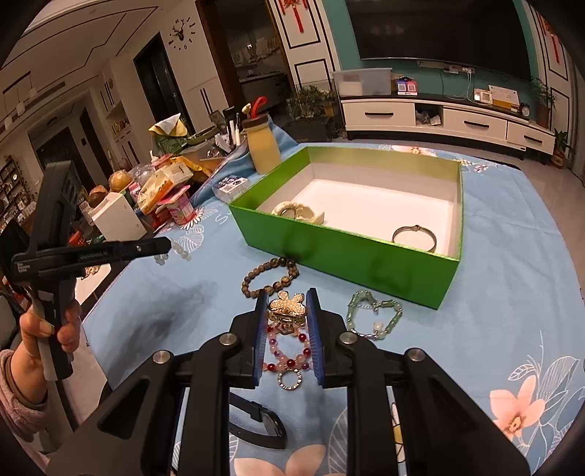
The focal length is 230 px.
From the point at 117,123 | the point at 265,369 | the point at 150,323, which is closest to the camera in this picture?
the point at 265,369

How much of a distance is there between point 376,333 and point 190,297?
0.789 ft

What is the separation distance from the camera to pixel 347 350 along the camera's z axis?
0.241ft

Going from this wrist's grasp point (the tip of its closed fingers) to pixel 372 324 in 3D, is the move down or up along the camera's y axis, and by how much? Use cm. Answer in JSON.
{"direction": "down", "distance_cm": 4.8}

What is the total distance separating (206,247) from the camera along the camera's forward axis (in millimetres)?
364

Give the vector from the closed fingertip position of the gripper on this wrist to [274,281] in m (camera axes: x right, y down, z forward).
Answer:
(-0.019, 0.017, 0.145)

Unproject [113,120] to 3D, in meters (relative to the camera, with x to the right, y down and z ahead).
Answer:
(-3.288, -2.214, 2.813)

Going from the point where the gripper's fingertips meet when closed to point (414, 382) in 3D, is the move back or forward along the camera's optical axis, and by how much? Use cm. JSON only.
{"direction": "back", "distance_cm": 7.7}

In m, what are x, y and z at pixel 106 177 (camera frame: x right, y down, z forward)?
(-4.005, -1.331, 3.611)

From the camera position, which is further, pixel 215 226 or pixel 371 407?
pixel 215 226

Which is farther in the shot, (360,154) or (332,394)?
(360,154)

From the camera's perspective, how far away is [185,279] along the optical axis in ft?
1.042

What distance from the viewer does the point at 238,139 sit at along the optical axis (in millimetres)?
538

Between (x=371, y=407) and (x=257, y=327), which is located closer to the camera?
(x=371, y=407)

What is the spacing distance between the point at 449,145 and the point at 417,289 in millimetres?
1870

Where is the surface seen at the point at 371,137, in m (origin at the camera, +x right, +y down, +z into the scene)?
(0.708, -0.867, 1.711)

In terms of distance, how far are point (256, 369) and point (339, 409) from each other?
13.4cm

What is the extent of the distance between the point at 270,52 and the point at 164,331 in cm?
437.0

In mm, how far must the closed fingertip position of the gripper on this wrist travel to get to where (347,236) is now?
94

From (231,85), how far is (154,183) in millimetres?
2545

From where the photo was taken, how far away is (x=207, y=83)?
2.211 m

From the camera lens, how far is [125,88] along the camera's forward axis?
2326 millimetres

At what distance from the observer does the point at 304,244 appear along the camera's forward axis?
9.76 inches

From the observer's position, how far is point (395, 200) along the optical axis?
1.080 feet

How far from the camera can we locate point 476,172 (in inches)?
13.25

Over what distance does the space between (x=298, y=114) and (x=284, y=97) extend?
1.978m

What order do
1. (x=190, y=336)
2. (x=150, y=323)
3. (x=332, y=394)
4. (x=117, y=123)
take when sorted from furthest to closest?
(x=117, y=123) > (x=150, y=323) > (x=190, y=336) > (x=332, y=394)
